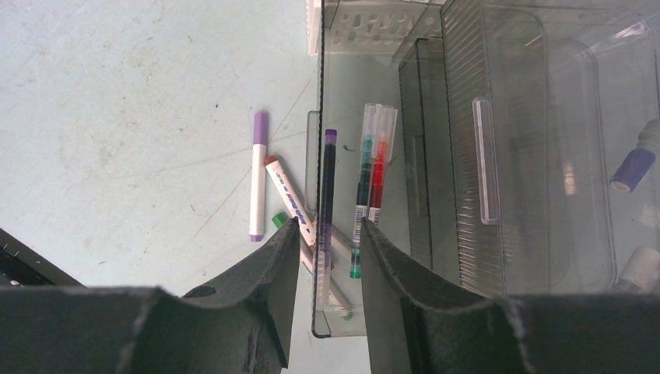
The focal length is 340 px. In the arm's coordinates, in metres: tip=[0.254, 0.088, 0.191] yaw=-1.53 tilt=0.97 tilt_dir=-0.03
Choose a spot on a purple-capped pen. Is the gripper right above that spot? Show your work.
Purple-capped pen: at (260, 138)
Where the gripper would land: (318, 220)
Offset right in the picture ≈ -0.050 m
Offset up in the picture ≈ 0.075 m
Picture right, in the arm's axes = (cos(yaw), sin(yaw)) = (cos(-1.53), sin(-1.53)) = (0.041, -0.999)
Picture up, in the arm's axes = (-sin(yaw), cos(yaw)) = (0.999, 0.041)
Move = offset right * picture right + offset up * picture up = -0.050 * (0.041, -0.999) + 0.075 * (0.999, 0.041) = (0.073, 0.053) m
Target = tip + move = (0.254, 0.088) + (0.073, 0.053) = (0.327, 0.141) m
Length of the move = sqrt(0.073^2 + 0.053^2) = 0.090 m
Lined up (within 0.02 m)? 0.090 >= 0.02, so no
